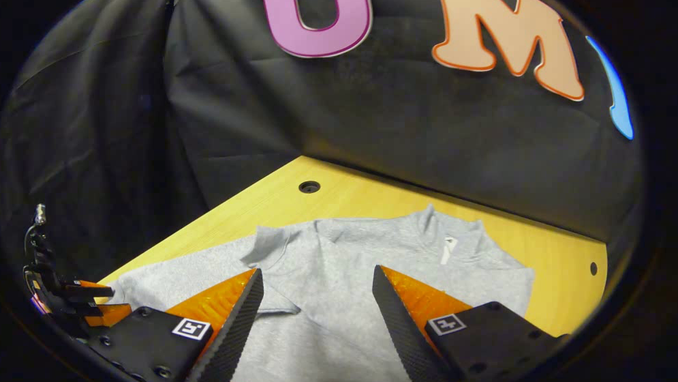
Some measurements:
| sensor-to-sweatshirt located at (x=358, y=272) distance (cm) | 32.6 |
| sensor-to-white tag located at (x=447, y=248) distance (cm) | 32.9 |
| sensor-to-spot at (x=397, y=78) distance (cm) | 35.8 |
